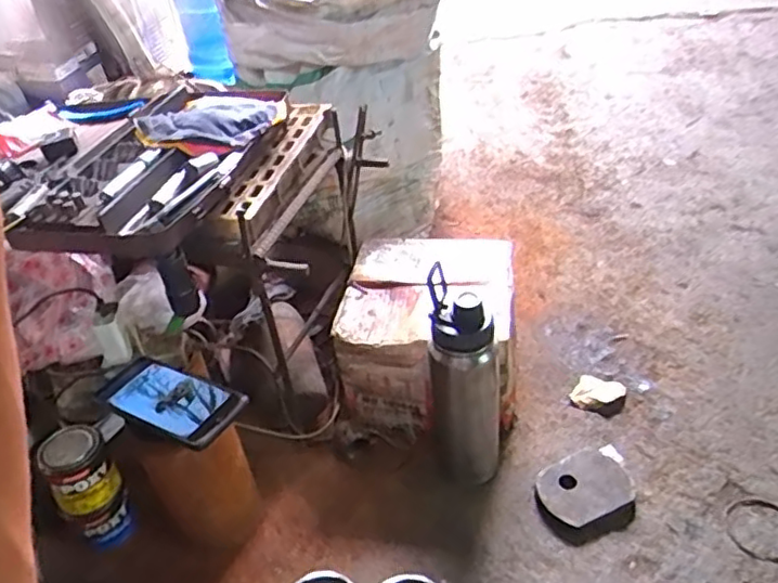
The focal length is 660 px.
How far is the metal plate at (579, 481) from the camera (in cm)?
80.5
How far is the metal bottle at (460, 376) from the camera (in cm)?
77.8
